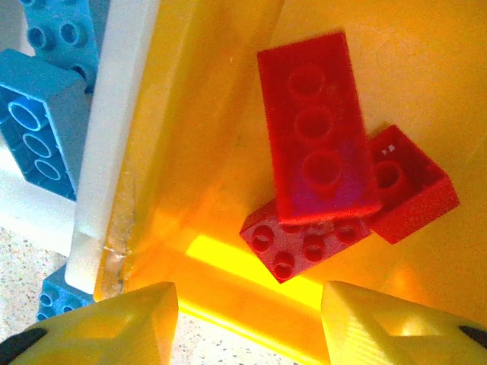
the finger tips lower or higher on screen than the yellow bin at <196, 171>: Lower.
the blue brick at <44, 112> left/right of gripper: Left.
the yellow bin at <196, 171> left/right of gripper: Left.
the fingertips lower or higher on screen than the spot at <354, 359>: Higher.
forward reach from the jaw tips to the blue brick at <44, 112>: 2 in.
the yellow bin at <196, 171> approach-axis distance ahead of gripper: 1 in.
